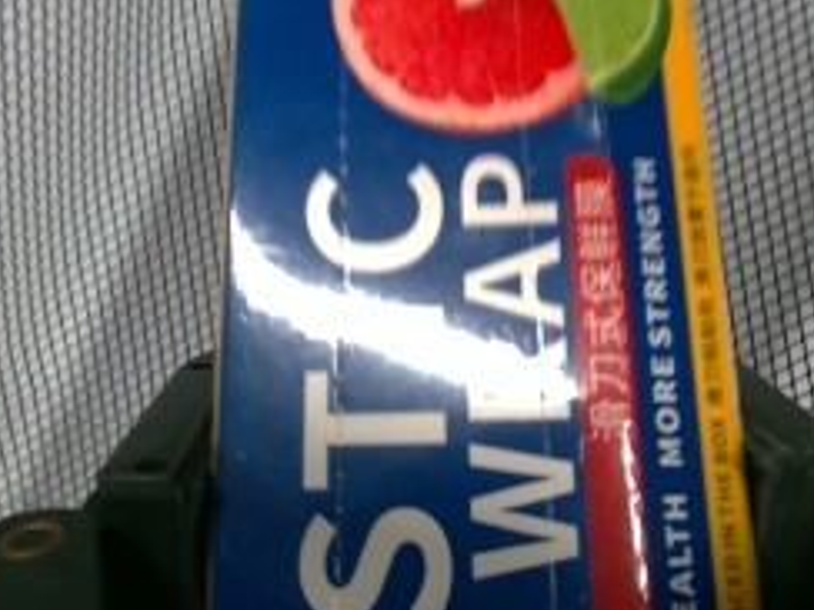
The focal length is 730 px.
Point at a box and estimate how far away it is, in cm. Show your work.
Location: (485, 571)
Endpoints: (221, 343), (728, 343)
Size in the image = 728 - 221 = 507 px
Actual size ≈ 5.1 cm
Depth = focal length * actual size / size in the image = 730 * 5.1 / 507 = 7.3 cm
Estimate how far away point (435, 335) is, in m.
0.073
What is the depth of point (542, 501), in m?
0.071
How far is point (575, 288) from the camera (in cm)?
7.2
